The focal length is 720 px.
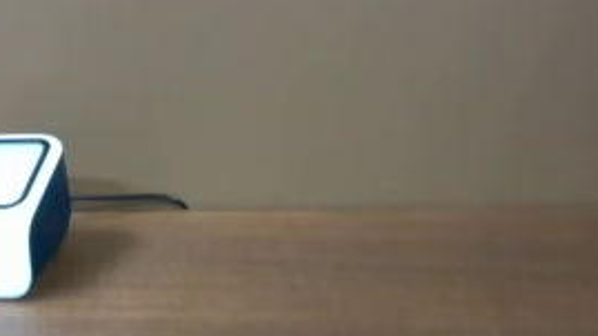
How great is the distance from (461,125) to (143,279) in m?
0.281

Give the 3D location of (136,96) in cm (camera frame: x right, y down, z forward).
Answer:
(-13.8, -6.0, 60.2)

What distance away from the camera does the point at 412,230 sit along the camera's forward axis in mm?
591

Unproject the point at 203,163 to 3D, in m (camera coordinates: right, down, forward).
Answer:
(-0.084, -0.004, 0.625)

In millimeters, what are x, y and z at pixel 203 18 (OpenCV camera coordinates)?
(-77, -117, 578)

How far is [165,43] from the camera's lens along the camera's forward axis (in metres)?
0.585

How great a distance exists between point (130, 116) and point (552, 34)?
334 millimetres

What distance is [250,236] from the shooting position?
0.584 m

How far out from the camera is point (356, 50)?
23.13 inches

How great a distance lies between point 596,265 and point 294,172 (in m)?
0.237

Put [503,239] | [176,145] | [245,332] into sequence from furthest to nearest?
[176,145]
[503,239]
[245,332]

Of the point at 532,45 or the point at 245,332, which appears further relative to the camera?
the point at 532,45

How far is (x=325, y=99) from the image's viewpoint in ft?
1.976

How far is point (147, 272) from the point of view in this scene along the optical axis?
52.9 cm

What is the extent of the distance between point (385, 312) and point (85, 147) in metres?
0.304

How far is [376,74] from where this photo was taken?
594 millimetres

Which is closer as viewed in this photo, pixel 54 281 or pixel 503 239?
pixel 54 281

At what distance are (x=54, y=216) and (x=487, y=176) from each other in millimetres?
353

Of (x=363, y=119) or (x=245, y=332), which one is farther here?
(x=363, y=119)

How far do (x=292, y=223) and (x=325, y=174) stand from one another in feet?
0.175

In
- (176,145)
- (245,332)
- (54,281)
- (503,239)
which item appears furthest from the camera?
(176,145)

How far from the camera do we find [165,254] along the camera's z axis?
55.7 cm

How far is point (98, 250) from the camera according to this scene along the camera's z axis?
56.7cm
